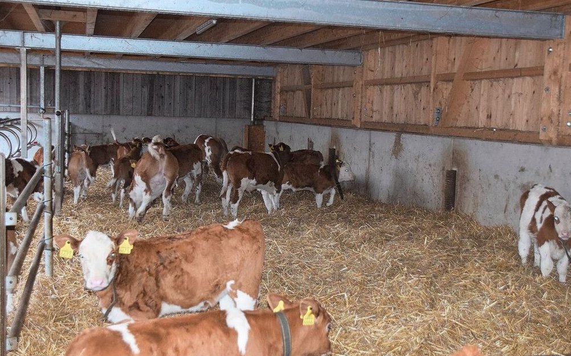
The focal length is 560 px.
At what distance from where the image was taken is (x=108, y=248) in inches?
181

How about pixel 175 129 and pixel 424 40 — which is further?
pixel 175 129

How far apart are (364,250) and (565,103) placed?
3.49m

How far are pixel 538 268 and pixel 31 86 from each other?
1952 cm

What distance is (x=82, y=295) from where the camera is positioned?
6.05 meters

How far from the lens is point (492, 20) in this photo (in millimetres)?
6455

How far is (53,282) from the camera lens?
6371 mm

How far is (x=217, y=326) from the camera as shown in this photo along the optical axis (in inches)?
143

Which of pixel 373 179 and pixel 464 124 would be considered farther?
pixel 373 179

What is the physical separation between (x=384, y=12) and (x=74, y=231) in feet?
19.3

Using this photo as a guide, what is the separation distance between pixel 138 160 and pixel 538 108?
7.92m

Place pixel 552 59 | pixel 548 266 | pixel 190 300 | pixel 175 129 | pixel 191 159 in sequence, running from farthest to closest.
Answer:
1. pixel 175 129
2. pixel 191 159
3. pixel 552 59
4. pixel 548 266
5. pixel 190 300

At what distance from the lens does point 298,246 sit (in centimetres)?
826

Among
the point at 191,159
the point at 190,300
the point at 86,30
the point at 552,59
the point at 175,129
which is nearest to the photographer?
the point at 190,300

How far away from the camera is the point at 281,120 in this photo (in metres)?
19.7

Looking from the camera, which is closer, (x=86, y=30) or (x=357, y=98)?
(x=86, y=30)

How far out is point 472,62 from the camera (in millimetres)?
9833

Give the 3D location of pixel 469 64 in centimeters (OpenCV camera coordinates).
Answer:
(323, -200, 989)

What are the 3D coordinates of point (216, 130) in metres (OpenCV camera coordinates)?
(-2.77, -1.91, 22.71)

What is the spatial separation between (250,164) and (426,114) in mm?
3648

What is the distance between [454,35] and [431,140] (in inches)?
77.1

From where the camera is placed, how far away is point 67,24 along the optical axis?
35.7 ft

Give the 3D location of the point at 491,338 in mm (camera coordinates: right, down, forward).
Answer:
(1900, 1485, 5177)
